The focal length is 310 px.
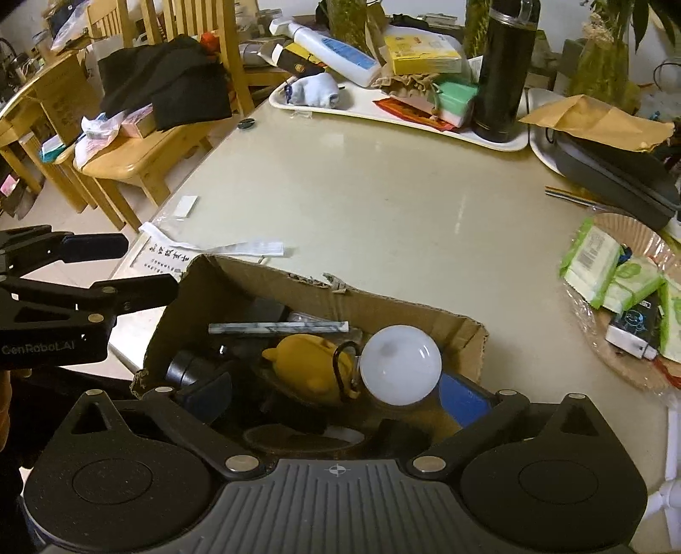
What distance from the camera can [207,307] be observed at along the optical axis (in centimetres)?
26.6

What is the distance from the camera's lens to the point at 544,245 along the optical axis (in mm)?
300

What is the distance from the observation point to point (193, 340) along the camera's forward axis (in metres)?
0.251

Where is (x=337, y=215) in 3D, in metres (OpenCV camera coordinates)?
(0.001, -0.088, 0.345)

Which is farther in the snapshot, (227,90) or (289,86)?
(227,90)

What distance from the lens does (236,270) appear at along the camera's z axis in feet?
0.824

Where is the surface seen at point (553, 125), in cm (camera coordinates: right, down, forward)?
(26.2, -20.6, 27.8)

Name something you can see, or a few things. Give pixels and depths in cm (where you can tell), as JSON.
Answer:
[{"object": "yellow toy", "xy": [309, 365], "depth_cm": 20.7}, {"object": "marbled stick", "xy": [276, 328], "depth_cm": 25.1}, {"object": "brown tape ring", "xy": [304, 439]}, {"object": "open cardboard box", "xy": [408, 304], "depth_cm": 20.8}, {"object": "white bulb", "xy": [400, 365], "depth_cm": 19.9}]

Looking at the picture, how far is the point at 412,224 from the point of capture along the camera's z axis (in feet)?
1.079

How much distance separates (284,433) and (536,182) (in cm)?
41.0

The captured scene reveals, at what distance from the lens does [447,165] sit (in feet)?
1.202

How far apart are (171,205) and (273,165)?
0.503 ft

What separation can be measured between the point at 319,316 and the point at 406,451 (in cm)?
13.3

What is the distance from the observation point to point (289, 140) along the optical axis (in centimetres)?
42.2

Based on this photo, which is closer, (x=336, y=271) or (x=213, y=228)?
(x=336, y=271)

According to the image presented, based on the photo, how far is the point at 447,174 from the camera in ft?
1.178

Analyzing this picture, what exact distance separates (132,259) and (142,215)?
0.826 m

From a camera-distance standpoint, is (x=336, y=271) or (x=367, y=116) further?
(x=367, y=116)
